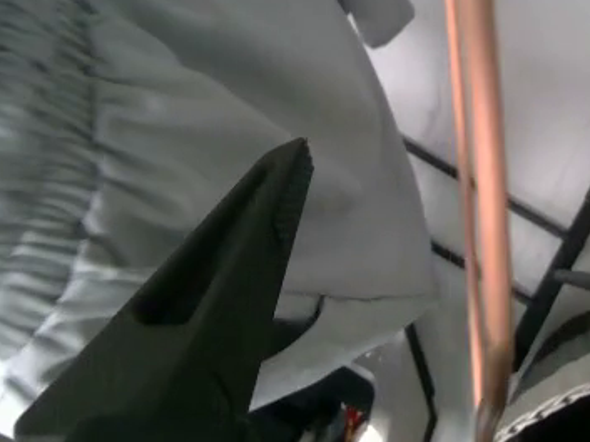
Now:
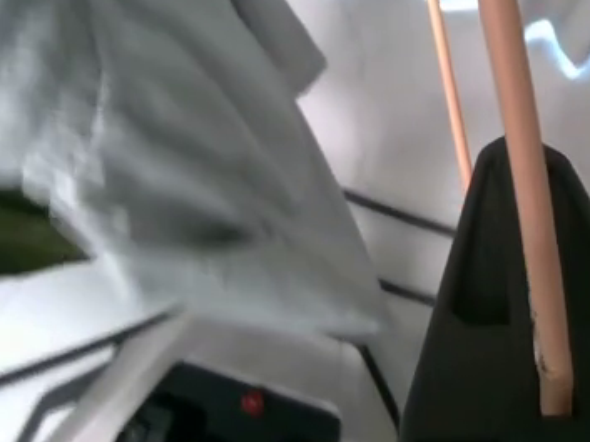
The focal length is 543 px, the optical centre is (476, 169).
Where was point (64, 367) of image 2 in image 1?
hidden
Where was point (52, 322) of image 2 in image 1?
hidden
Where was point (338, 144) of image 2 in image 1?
[415, 91]
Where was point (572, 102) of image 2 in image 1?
out of view
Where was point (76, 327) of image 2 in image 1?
hidden
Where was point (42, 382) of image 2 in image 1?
hidden
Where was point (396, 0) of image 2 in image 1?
out of view
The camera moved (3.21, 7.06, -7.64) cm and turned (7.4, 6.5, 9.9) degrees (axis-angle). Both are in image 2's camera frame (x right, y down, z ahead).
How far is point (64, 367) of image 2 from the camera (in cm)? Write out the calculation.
In image 1: hidden, so can't triangulate
Depth by eye ≈ 99.1 cm
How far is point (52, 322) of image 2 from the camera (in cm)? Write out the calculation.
In image 1: hidden, so can't triangulate
Depth by eye ≈ 101.2 cm
